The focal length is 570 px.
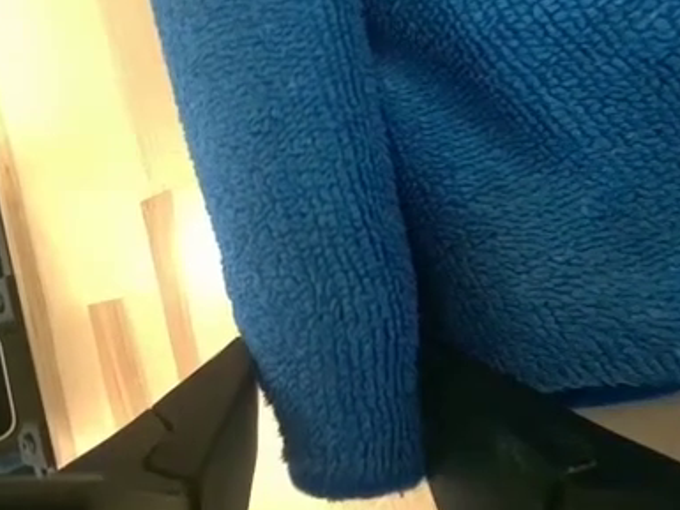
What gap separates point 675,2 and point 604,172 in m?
0.02

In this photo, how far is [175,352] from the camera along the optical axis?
0.16 m

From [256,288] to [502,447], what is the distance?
42 millimetres

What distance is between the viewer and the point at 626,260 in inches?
3.36

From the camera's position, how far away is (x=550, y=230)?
3.52 inches

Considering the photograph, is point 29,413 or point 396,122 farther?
point 29,413

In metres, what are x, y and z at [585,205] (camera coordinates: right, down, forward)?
(0.035, -0.007, 0.087)

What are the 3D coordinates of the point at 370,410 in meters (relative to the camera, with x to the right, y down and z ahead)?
(0.004, 0.024, 0.089)

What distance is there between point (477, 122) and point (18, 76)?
0.572 feet

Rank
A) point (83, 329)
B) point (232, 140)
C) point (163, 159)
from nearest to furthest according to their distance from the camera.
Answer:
point (232, 140) → point (163, 159) → point (83, 329)

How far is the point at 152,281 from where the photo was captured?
0.16 meters

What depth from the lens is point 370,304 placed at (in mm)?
88

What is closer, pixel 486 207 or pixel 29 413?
pixel 486 207

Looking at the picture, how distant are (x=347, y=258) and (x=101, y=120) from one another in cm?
11.4

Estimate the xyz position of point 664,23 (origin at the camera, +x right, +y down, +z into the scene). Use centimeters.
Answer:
(4.3, -3.1, 8.0)

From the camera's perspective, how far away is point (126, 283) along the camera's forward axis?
16.9cm

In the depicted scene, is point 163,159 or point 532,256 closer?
point 532,256

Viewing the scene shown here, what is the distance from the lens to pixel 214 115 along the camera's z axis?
9.0 centimetres

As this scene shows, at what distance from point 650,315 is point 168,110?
0.384 feet

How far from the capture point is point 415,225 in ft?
0.32

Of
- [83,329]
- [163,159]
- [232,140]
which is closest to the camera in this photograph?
[232,140]

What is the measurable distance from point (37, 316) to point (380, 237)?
172 millimetres

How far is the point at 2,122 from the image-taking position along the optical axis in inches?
8.08
